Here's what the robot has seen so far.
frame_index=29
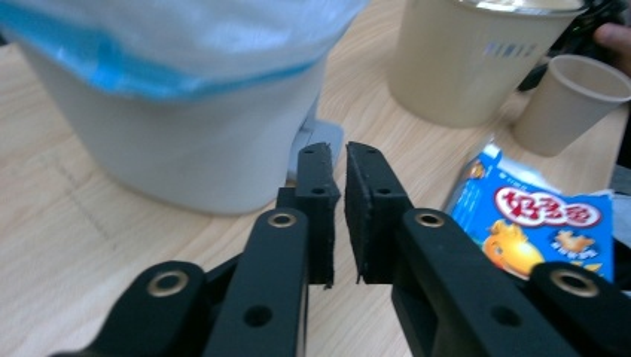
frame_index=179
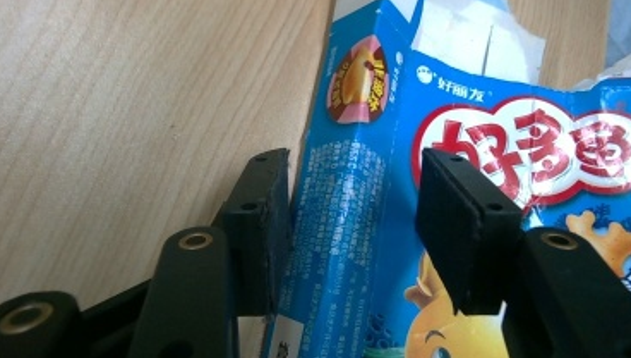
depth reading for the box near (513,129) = 4.9 inches
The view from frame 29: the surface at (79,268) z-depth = 8.6 inches
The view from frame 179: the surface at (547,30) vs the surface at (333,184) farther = The surface at (547,30)
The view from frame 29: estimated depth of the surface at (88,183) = 10.4 inches
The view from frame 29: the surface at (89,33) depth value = 4.7 inches
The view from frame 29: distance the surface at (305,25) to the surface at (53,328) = 9.0 inches
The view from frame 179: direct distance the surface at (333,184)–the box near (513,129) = 2.8 inches
